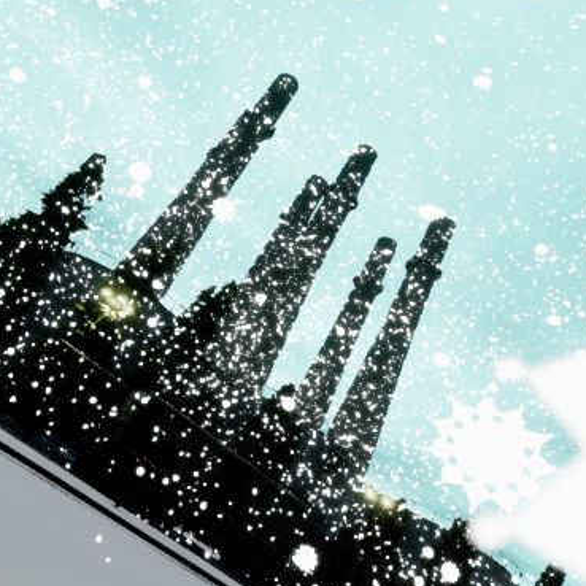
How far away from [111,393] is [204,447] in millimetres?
6157

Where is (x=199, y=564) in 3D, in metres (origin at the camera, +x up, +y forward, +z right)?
(-10.17, 20.11, -3.77)

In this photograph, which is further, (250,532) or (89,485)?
(250,532)

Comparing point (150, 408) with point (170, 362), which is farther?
point (170, 362)

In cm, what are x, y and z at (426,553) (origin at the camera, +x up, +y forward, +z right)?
(-225, 499, 109)

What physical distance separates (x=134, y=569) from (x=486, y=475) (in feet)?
39.6

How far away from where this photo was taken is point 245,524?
1076 inches

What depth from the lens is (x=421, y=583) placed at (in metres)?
8.71

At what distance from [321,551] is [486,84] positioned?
30.3m

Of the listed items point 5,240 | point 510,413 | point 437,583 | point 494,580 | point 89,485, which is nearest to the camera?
point 510,413

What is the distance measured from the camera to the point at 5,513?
7.47 m

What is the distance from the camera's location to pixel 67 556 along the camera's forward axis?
7700mm

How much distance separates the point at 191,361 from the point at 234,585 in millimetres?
17103

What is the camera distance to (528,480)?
0.97 metres

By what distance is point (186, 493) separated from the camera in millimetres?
25752

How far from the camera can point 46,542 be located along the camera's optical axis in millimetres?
7633

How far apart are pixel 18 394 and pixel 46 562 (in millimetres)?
21978

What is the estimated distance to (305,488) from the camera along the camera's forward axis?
1893 inches

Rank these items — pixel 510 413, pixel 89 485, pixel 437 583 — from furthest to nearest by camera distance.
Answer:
pixel 437 583 → pixel 89 485 → pixel 510 413

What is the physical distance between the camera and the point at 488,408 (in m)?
1.04

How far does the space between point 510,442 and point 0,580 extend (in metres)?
5.40

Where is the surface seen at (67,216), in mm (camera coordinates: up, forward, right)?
(6039, 37678, -18075)

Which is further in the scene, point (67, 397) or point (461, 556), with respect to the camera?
point (461, 556)
